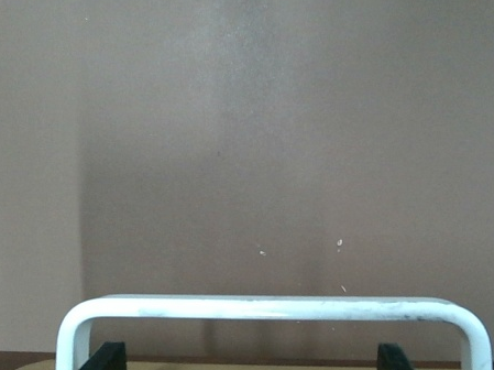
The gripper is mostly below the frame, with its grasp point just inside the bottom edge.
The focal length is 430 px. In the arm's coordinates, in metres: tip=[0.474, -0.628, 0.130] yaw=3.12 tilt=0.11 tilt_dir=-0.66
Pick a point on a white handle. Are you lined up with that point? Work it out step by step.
White handle: pixel (168, 306)
Spot straight below the gripper: (282, 289)
Offset right in the picture: about -0.033 m
Offset up in the picture: about 0.023 m (as if seen from straight overhead; perspective puts the point's pixel below the landing spot)
Picture right, in the arm's axes = (cos(yaw), sin(yaw)) = (cos(3.12), sin(3.12)) = (-1.000, 0.022)
Picture up, in the arm's axes = (-sin(yaw), cos(yaw)) = (-0.022, -1.000)
Move = offset right * picture right + offset up * picture up = -0.033 * (-1.000, 0.022) + 0.023 * (-0.022, -1.000) = (0.032, -0.024) m
Target = tip + move = (0.474, -0.628) + (0.032, -0.024) = (0.506, -0.652) m
Length of the move = sqrt(0.032^2 + (-0.024)^2) = 0.040 m
Lined up (within 0.02 m)? 0.040 >= 0.02, so no
